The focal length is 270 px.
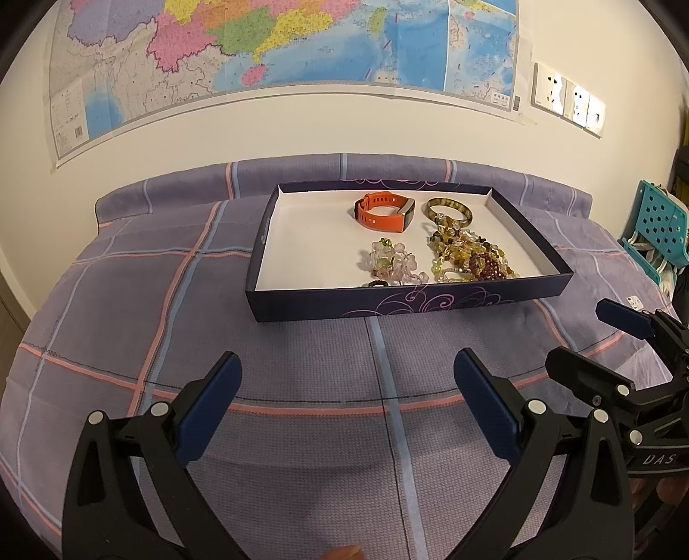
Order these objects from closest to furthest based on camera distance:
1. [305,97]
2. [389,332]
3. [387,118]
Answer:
[389,332]
[305,97]
[387,118]

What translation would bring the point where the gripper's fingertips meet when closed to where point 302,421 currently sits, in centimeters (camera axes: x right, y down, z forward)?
(-2.5, 4.6, 0.3)

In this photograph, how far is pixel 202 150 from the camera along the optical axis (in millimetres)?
334

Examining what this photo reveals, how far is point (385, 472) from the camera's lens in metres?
0.111

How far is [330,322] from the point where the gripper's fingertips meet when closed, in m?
0.059

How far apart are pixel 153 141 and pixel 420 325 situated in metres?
0.466

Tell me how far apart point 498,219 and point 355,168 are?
0.215 m

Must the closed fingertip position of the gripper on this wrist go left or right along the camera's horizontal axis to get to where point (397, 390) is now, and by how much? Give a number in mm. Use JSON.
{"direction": "right", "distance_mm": 31}

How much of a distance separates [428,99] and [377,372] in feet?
1.225

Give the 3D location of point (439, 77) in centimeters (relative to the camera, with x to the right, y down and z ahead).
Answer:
(13.7, -29.4, 29.0)

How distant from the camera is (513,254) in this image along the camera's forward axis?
256 millimetres

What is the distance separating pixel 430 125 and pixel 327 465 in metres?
0.424

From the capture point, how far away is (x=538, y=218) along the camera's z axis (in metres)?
0.324

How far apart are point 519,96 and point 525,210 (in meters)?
0.207

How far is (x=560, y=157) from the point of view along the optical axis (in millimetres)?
363

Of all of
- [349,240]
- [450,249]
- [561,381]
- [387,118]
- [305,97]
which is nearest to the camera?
[561,381]

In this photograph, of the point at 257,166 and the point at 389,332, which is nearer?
the point at 389,332

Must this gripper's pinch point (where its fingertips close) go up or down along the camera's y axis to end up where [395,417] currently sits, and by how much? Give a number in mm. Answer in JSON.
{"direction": "down", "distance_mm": 46}

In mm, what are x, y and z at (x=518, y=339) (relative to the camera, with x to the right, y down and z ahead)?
(136, 49, 175)

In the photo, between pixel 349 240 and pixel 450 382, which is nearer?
pixel 450 382

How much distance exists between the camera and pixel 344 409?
0.140 meters

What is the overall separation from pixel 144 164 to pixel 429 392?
0.508m

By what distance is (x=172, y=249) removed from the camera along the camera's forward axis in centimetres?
24.4

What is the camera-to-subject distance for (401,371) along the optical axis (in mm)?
160

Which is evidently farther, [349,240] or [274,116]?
[274,116]

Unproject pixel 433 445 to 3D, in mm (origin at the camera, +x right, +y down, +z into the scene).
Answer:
(49, 94, 122)

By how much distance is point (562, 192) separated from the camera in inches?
15.48
